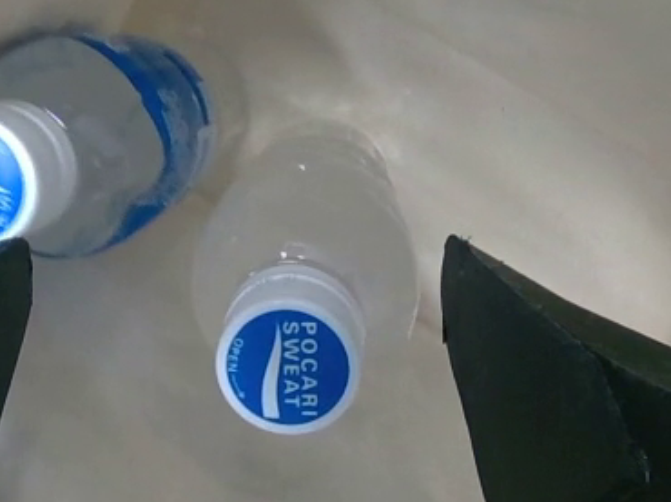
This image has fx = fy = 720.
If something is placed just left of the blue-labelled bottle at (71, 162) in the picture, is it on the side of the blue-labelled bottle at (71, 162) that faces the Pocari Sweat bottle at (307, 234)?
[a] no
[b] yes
a

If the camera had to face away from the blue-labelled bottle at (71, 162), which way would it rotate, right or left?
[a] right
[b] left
a

